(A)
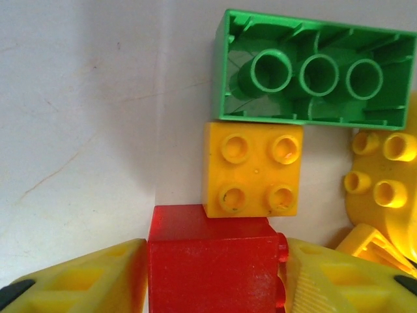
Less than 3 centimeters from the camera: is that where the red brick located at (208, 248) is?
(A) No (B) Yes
(A) No

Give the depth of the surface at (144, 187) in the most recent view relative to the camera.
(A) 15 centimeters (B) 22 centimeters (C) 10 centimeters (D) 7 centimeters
(C) 10 centimeters

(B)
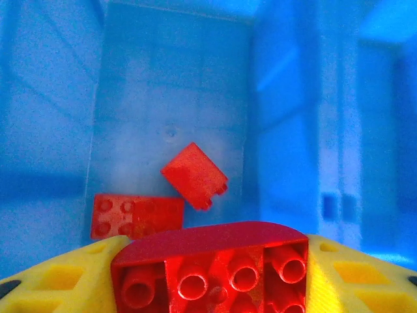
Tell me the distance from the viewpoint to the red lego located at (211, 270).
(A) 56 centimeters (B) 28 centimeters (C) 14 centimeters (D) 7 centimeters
(D) 7 centimeters

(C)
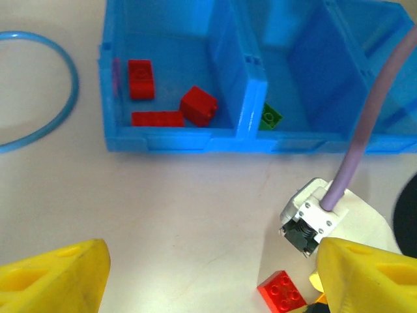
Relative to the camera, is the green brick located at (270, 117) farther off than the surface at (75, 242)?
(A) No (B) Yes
(B) Yes

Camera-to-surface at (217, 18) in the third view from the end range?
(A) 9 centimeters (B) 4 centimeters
(A) 9 centimeters

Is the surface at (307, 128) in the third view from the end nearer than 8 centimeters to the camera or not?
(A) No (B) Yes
(A) No

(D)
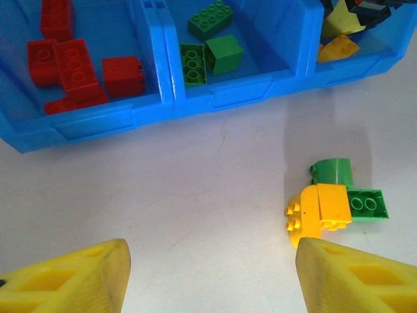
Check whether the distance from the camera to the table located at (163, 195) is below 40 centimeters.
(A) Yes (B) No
(A) Yes

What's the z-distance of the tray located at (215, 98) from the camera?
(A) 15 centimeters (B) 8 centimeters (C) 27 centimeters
(C) 27 centimeters

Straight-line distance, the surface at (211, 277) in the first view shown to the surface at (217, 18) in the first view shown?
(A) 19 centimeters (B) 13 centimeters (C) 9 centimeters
(C) 9 centimeters

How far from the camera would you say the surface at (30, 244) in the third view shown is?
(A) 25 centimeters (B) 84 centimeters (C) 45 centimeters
(A) 25 centimeters

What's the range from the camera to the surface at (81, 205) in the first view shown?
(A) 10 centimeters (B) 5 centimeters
(A) 10 centimeters

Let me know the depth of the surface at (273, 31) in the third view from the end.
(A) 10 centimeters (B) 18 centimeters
(B) 18 centimeters

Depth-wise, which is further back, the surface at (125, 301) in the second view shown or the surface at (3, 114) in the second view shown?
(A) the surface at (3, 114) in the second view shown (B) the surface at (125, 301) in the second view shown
(A) the surface at (3, 114) in the second view shown

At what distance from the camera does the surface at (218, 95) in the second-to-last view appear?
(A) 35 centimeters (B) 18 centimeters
(A) 35 centimeters

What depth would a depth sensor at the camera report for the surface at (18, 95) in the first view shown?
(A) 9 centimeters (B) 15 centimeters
(A) 9 centimeters

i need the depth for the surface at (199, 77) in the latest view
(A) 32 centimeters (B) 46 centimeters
(A) 32 centimeters

